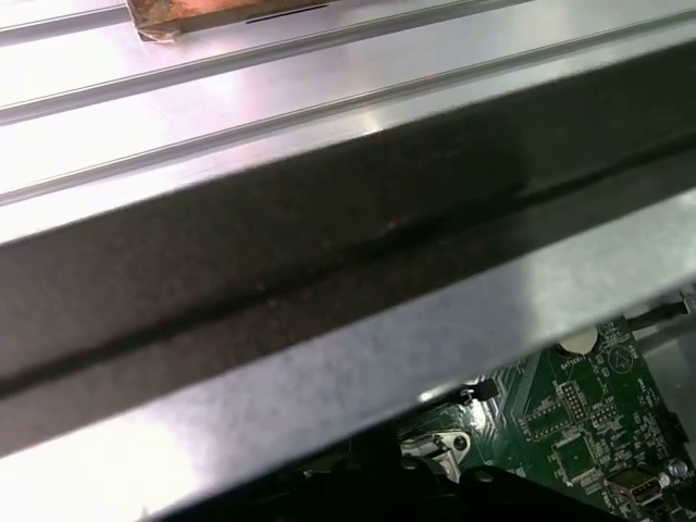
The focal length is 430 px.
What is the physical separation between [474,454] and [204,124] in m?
0.190

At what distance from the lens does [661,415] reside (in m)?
0.189

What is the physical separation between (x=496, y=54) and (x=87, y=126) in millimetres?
208

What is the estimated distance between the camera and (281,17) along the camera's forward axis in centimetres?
22.0

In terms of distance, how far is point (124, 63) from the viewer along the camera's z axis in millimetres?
206

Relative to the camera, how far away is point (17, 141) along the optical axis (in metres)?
0.193

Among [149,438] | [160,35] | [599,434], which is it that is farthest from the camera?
[160,35]

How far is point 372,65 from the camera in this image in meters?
0.221

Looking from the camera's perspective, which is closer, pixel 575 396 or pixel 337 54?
pixel 575 396

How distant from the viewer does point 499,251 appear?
31 mm

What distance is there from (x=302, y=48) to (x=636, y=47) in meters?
0.187

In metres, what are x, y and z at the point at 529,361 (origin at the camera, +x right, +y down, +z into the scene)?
(0.079, 0.042, 0.186)

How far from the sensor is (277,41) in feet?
0.714

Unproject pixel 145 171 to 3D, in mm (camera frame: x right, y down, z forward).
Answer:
(-92, -43, 197)

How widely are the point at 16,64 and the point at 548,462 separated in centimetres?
29.6

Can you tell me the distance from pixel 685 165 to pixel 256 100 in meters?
0.203

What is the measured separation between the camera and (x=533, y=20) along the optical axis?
23.6cm

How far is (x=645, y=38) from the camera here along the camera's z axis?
0.793ft

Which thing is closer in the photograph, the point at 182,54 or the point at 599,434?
the point at 599,434

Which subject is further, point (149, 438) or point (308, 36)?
point (308, 36)

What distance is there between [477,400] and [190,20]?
221 mm

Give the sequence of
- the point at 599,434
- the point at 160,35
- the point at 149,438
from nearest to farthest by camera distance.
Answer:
the point at 149,438, the point at 599,434, the point at 160,35

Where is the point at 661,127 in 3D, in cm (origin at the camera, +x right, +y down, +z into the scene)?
(2.5, -1.1, 3.4)
